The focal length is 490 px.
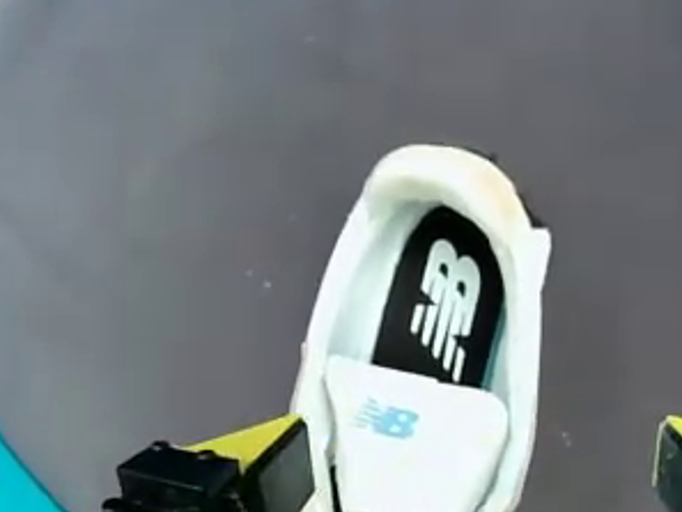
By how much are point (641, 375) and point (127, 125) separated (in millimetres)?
403

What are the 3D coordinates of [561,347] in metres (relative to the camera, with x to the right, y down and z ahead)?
(0.114, 0.050, 0.234)

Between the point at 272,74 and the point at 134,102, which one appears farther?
the point at 134,102

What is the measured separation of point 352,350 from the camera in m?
0.210

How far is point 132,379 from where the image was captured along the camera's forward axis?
1.046 ft

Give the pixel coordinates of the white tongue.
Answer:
[391, 437]

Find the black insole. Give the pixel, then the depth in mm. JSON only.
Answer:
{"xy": [453, 299], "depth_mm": 216}

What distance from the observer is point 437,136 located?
0.906 feet

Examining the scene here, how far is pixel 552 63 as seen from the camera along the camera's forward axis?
0.261 metres

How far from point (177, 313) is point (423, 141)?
193 millimetres

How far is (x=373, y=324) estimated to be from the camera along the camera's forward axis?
220 millimetres

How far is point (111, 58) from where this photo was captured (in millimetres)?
389

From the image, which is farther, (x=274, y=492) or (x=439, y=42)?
(x=439, y=42)

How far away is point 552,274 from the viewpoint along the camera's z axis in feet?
0.794

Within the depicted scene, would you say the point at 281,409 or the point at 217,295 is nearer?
the point at 281,409

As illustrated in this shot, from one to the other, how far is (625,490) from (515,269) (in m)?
0.158

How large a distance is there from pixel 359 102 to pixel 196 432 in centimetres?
23.5

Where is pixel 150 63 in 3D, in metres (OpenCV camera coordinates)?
(-0.171, -0.155, 0.368)

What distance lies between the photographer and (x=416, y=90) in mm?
285
